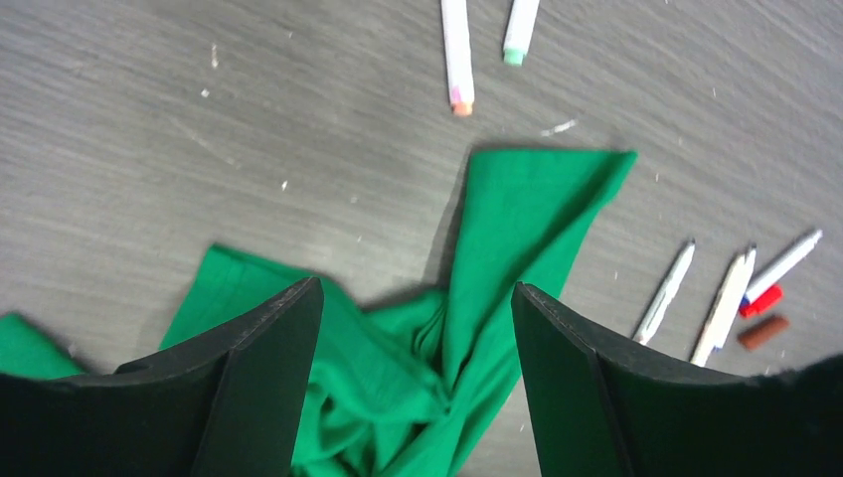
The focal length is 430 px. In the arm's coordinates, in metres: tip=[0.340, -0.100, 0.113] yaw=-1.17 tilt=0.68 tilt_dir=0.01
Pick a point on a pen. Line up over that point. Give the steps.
Pen: at (800, 248)
Where the gripper would land: (365, 231)
Gap right in the image ~ 0.332 m
Gap up in the image ~ -0.034 m
Image right, in the arm's axes = (cos(yaw), sin(yaw)) = (cos(-1.17), sin(-1.17)) = (0.390, -0.921)
Image up, in the arm's axes = (-sin(yaw), cos(yaw)) = (0.921, 0.390)
Move = gap right * image right + gap up * image up = 0.332 * (0.390, -0.921) + (-0.034) * (0.921, 0.390) = (0.098, -0.319) m
Goal = tip + move = (0.340, -0.100) + (0.098, -0.319) = (0.438, -0.419) m
Length of the move = sqrt(0.098**2 + (-0.319)**2) = 0.334 m
Lined up before the move (within 0.02 m)? 0.334 >= 0.02, so no
